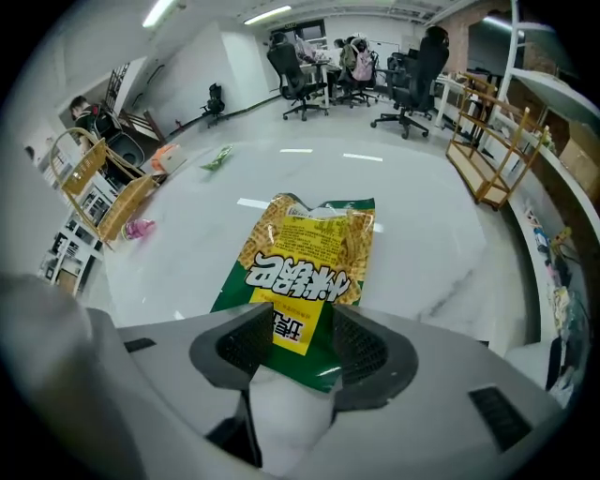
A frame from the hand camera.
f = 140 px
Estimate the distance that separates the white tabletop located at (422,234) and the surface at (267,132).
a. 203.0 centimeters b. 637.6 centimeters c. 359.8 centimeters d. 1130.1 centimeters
a
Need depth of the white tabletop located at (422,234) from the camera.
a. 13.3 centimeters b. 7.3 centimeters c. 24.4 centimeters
a
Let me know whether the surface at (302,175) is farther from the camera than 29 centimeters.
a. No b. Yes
a
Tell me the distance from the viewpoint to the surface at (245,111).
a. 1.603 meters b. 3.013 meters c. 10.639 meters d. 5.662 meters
b
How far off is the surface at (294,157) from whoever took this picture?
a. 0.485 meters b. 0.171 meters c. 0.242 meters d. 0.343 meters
c
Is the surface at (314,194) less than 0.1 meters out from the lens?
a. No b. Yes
a
